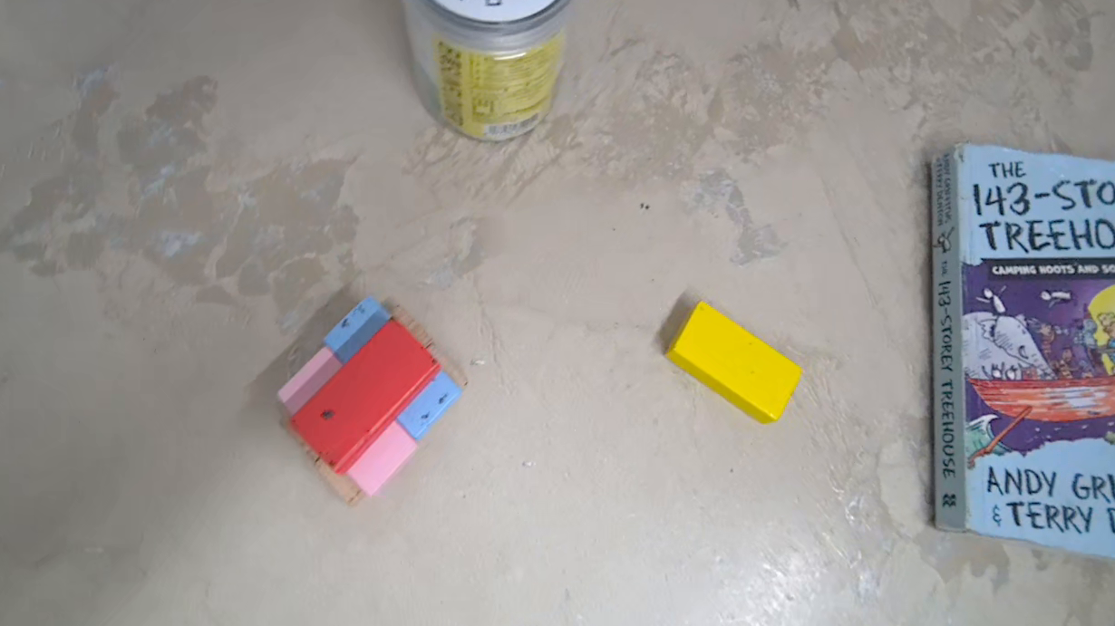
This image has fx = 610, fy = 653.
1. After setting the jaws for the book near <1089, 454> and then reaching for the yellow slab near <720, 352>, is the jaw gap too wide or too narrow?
Too wide.
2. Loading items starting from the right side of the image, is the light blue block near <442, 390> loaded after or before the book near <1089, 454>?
After.
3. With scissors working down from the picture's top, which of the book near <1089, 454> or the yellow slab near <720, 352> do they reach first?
The yellow slab.
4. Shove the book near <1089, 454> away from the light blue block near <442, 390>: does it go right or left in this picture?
Right.
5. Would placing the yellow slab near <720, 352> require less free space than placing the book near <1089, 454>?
Yes.
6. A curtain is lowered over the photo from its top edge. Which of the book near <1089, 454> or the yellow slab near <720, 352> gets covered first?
The yellow slab.
